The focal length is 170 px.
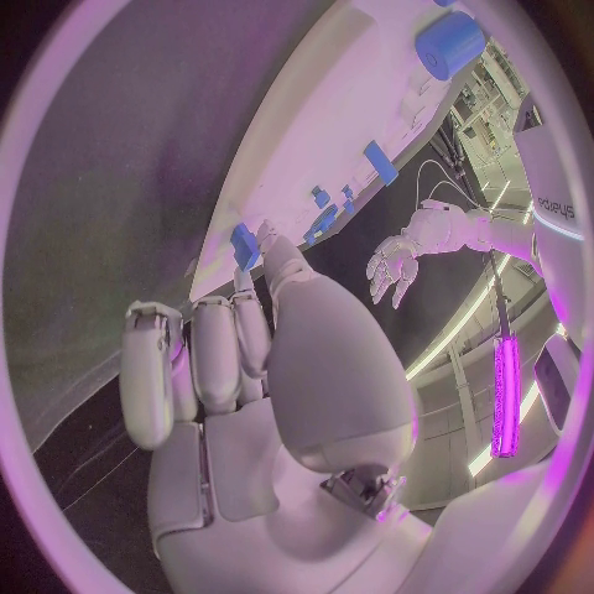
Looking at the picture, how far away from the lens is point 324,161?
0.353ft

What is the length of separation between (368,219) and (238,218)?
31.42 inches

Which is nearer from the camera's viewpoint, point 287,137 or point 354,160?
point 287,137

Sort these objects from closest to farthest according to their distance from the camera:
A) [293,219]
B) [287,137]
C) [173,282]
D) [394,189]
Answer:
[287,137] → [173,282] → [293,219] → [394,189]

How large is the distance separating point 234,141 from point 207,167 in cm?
1.7

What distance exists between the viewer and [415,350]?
1108 millimetres

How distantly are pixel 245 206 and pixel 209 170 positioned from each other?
27 millimetres

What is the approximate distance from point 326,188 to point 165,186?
6.15 inches

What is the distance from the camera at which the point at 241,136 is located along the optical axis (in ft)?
0.224

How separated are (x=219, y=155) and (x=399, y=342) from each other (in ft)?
4.615

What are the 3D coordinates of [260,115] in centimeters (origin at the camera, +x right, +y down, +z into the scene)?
(-1.5, -7.0, 6.1)

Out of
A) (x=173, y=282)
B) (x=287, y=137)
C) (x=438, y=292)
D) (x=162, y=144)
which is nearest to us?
(x=162, y=144)

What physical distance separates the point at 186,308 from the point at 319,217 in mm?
241

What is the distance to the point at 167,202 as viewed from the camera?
0.065 meters

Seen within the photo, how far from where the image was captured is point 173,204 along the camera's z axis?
0.070 meters

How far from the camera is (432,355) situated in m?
1.785

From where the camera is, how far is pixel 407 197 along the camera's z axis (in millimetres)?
617

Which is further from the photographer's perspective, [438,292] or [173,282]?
[438,292]

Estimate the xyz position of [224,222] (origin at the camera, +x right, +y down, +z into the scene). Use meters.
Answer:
(-0.048, -0.043, 0.110)

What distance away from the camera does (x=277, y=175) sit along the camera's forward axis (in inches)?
3.40

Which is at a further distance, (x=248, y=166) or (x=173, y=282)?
(x=173, y=282)

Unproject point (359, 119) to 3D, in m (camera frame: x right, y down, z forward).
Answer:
(0.046, -0.096, 0.083)

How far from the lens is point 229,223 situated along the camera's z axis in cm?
11.6
